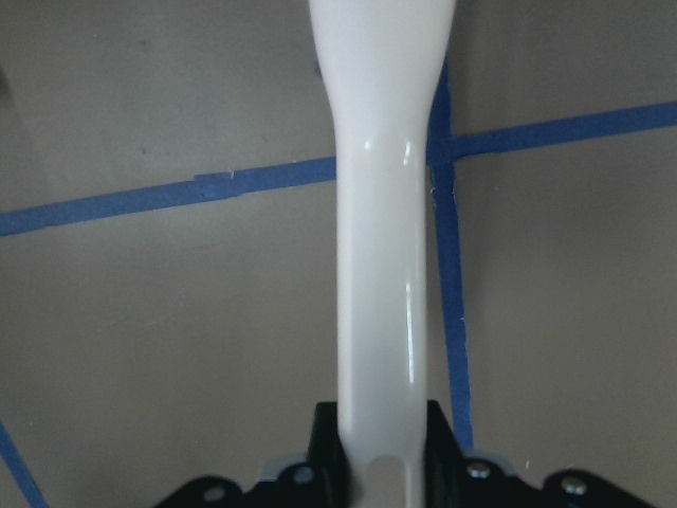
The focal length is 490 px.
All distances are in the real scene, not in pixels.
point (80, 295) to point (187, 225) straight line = 6.2 centimeters.
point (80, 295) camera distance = 22.3 centimeters.
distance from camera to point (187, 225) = 21.2 centimeters.
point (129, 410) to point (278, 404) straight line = 7.6 centimeters.
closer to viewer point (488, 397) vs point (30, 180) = Point (30, 180).
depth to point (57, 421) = 25.2 centimeters.
